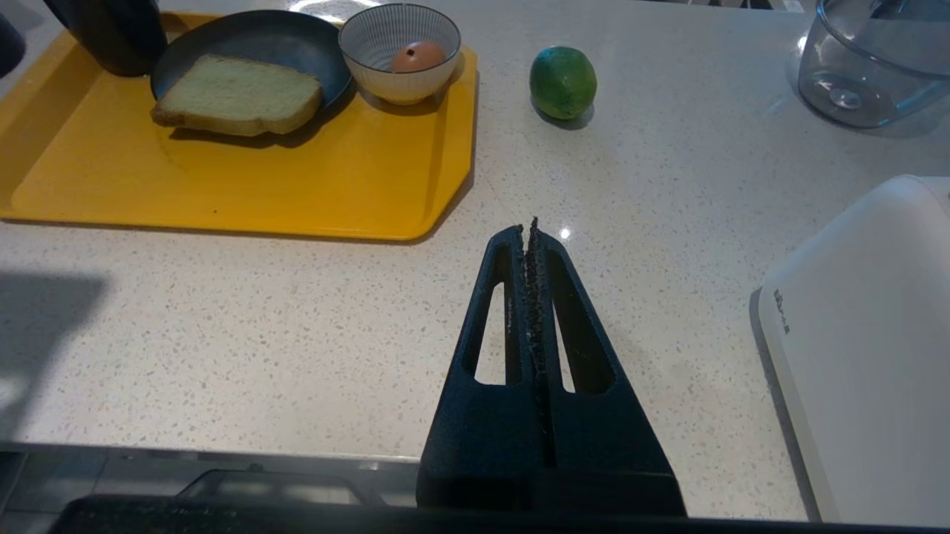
Q: Across, is the lime bigger than 17 centimetres? Return a boolean.
A: False
Q: So how far away from us is the bread in this picture?
A: 44.8 centimetres.
